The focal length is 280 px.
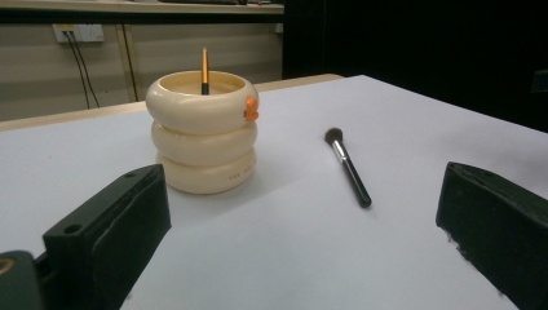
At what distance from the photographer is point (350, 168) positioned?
316 mm

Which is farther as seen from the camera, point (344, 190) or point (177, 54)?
point (177, 54)

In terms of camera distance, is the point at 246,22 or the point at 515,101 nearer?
the point at 515,101

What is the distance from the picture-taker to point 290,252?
0.729ft

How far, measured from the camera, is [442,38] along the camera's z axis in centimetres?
99.1

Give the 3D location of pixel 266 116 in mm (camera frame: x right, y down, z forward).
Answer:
(-12, -61, 447)

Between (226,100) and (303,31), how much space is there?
1366 millimetres

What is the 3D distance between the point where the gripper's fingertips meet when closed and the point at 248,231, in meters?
0.140

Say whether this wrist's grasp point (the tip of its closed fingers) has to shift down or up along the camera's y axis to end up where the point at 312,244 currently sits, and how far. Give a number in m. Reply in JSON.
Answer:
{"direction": "down", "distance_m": 0.066}

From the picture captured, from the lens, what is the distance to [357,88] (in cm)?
61.8

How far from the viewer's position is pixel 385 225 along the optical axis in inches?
10.10

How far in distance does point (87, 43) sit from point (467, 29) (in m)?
1.493

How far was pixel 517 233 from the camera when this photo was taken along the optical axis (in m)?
0.058

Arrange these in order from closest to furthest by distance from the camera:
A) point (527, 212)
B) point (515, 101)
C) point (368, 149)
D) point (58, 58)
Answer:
point (527, 212) → point (368, 149) → point (515, 101) → point (58, 58)

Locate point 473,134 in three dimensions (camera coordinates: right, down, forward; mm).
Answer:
(315, -32, 440)

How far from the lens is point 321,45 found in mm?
1532

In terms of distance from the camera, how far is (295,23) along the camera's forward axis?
4.633ft

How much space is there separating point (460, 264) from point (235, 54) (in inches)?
67.35

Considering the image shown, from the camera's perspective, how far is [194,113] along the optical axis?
0.227 m

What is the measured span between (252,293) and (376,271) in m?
0.095

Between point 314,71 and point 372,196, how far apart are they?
141.4 centimetres

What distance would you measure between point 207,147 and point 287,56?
1.357 metres

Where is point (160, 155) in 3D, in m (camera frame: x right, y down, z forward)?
(-0.109, 0.000, 0.268)

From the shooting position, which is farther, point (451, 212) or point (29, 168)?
point (29, 168)

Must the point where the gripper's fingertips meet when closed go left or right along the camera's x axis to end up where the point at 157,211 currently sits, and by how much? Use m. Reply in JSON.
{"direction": "left", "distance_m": 0.044}

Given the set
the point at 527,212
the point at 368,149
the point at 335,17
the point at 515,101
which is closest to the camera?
the point at 527,212

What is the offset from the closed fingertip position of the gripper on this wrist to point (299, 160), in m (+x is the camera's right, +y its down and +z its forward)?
(0.021, -0.001, 0.228)
